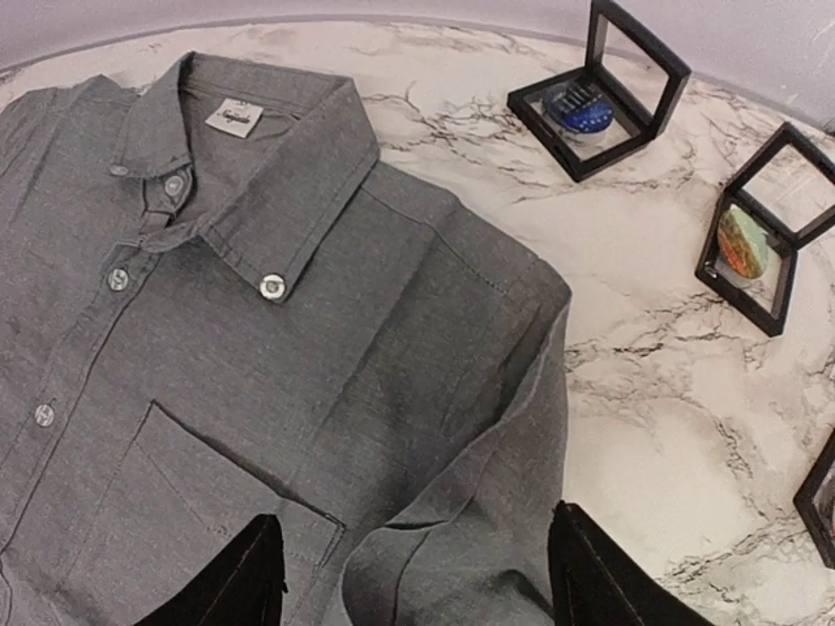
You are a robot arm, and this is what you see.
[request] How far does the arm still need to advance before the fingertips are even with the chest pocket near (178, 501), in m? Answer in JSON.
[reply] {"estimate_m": 0.061}
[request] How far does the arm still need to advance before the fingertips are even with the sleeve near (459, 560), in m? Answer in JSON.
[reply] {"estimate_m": 0.041}
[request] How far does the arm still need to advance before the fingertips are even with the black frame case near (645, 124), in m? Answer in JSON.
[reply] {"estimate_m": 0.202}
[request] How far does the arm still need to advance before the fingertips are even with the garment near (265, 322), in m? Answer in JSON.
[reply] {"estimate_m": 0.125}
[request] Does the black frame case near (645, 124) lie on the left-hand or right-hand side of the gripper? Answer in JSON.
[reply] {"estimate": "right"}
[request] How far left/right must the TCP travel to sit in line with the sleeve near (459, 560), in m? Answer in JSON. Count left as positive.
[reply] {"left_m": -0.021}
